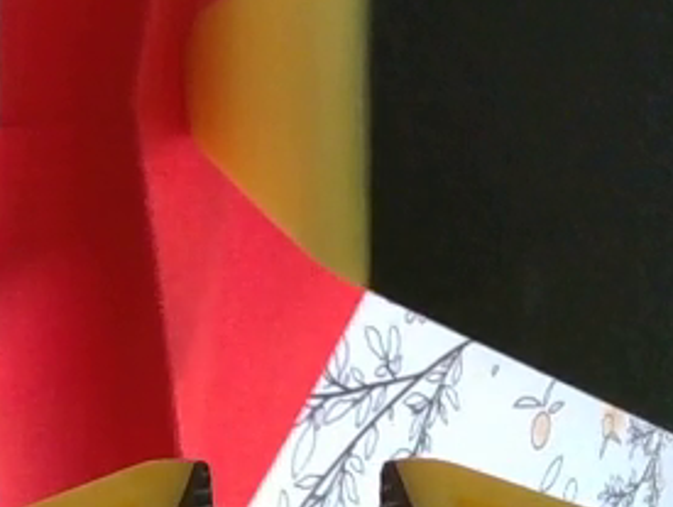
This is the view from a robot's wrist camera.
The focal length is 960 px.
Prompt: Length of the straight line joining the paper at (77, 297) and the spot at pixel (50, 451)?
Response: My estimate is 0.020m.

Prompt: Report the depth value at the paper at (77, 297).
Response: 0.123m.

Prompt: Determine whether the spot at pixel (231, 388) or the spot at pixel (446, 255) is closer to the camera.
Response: The spot at pixel (446, 255) is closest.

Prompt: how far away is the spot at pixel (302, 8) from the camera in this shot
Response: 0.094m.

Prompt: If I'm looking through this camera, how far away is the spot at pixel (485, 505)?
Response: Around 0.082m.

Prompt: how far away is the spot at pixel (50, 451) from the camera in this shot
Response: 0.123m, roughly.

